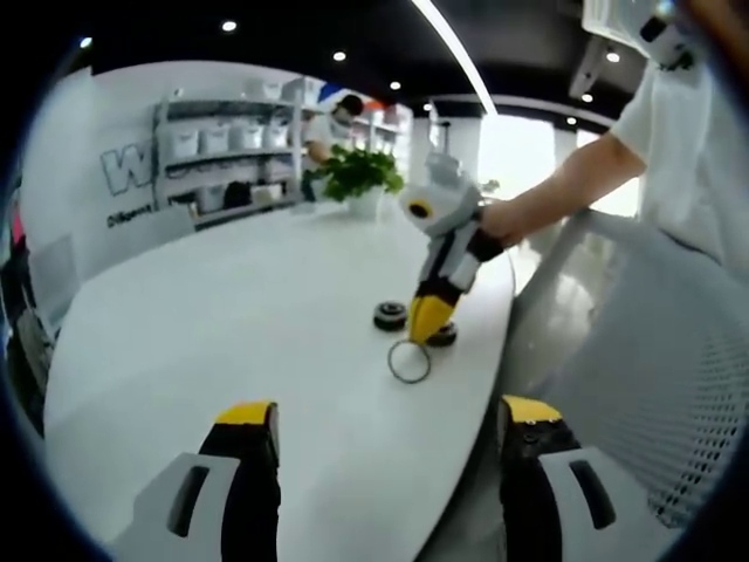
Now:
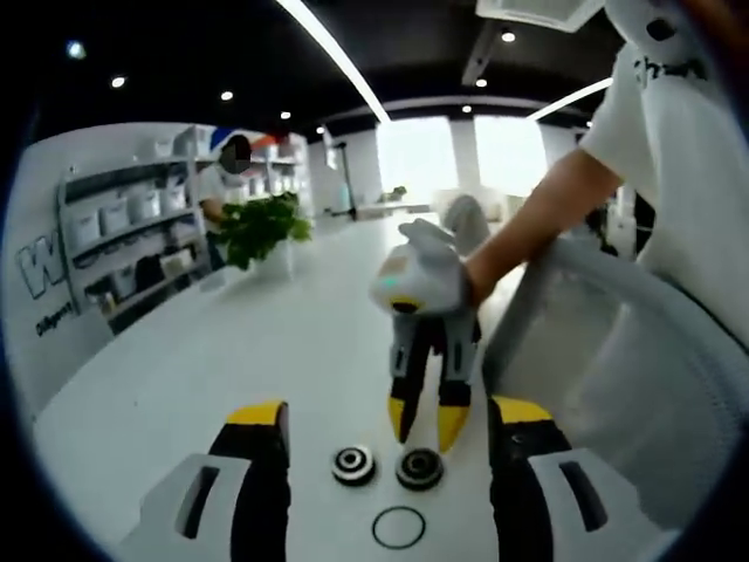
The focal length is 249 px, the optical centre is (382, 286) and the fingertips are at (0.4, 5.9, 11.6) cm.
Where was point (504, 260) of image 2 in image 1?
[533, 213]
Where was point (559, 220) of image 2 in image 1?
[584, 189]
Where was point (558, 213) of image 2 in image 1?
[584, 183]
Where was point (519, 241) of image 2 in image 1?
[546, 200]
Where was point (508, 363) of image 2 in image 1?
[528, 311]
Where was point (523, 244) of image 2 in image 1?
[551, 204]
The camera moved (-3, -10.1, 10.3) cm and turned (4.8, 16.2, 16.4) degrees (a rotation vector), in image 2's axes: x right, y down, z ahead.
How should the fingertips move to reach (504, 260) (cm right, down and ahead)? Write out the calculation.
Match in image 1: (533, 213)
Lens distortion: too large to triangulate
Estimated depth ≈ 26.8 cm
Right of the camera ≈ 14.5 cm
Down from the camera ≈ -3.1 cm
From the fingertips = (right, down, depth) - fingertips = (14.5, -3.1, 26.8) - (0.4, 5.9, 11.6) = (14.1, -9.0, 15.2) cm
Between the fingers? no
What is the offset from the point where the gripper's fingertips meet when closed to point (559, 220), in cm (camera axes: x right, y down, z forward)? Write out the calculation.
Match in image 1: (584, 189)
Lens distortion: too large to triangulate
Estimated depth ≈ 22.7 cm
Right of the camera ≈ 20.6 cm
Down from the camera ≈ -7.7 cm
From the fingertips = (right, down, depth) - fingertips = (20.6, -7.7, 22.7) - (0.4, 5.9, 11.6) = (20.2, -13.6, 11.1) cm
Between the fingers? no
